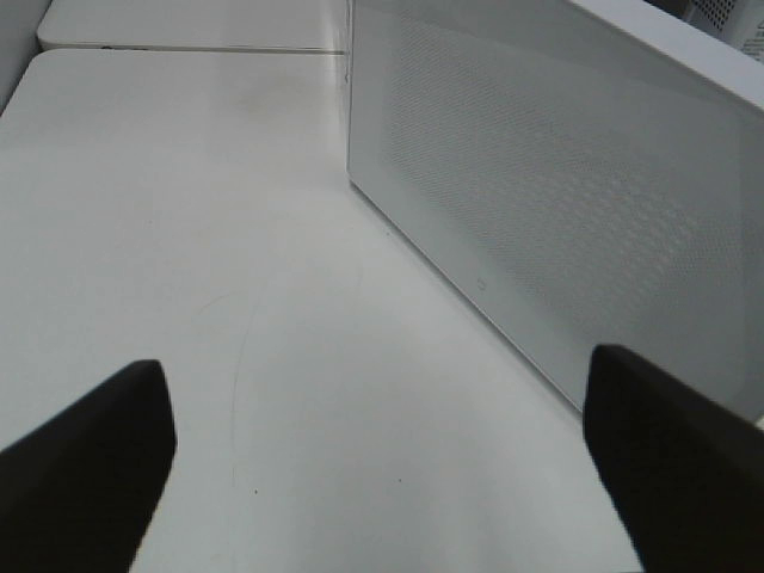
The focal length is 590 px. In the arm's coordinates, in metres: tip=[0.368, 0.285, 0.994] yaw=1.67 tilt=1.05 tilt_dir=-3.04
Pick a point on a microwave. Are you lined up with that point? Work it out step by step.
Microwave: pixel (564, 152)
Going straight down, the gripper lands: below the image
Error right in the image ≈ 0.102 m
Error up in the image ≈ 0.195 m
Image right, in the arm's axes = (cos(yaw), sin(yaw)) = (cos(1.67), sin(1.67)) = (-0.099, 0.995)
Image up, in the arm's axes = (-sin(yaw), cos(yaw)) = (-0.995, -0.099)
Move = error right · image right + error up · image up = 0.102 · (-0.099, 0.995) + 0.195 · (-0.995, -0.099) = (-0.204, 0.082) m
Goal = tip + move = (0.368, 0.285) + (-0.204, 0.082) = (0.164, 0.367) m
Distance to move = √((-0.204)² + 0.082²) = 0.220 m
Lined up (within 0.02 m)? 0.220 ≥ 0.02, so no
